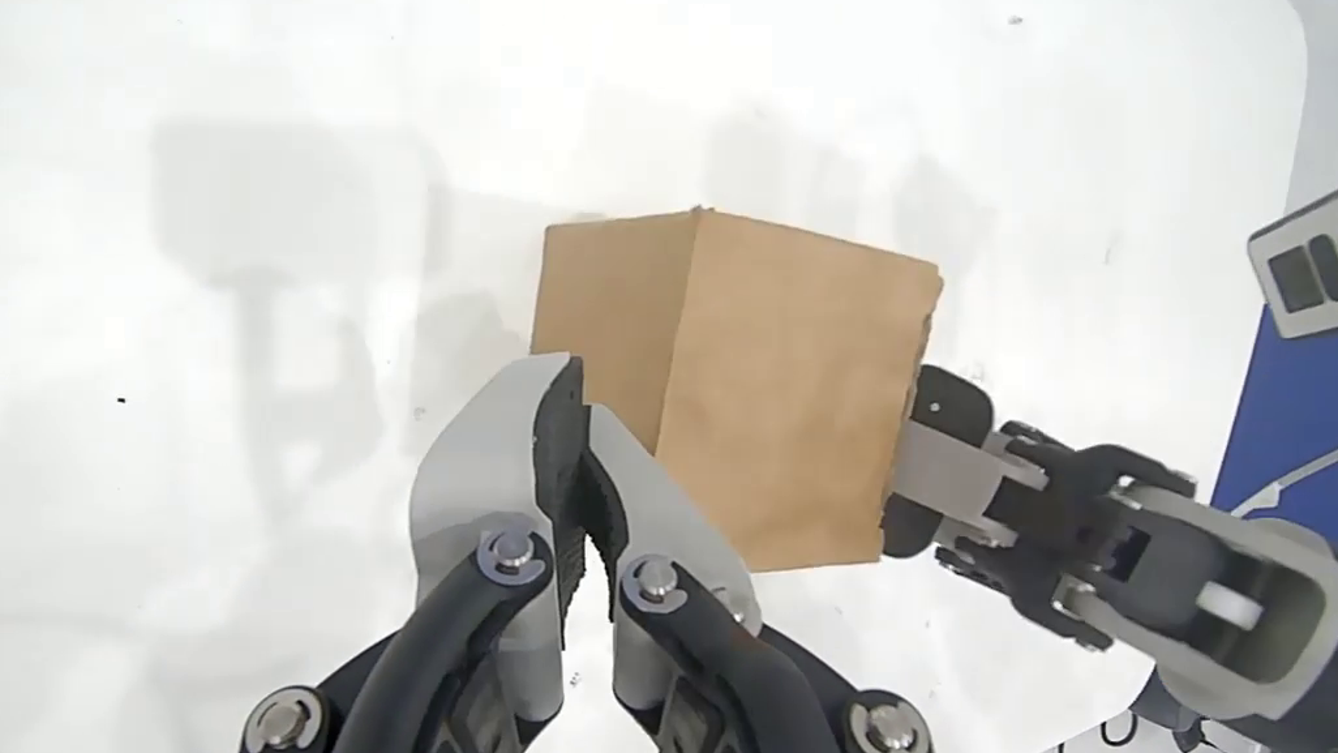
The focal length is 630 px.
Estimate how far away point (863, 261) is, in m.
0.147
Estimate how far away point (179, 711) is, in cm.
17.5
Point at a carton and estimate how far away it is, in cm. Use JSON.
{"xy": [775, 388], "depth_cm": 14.6}
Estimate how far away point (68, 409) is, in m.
0.145
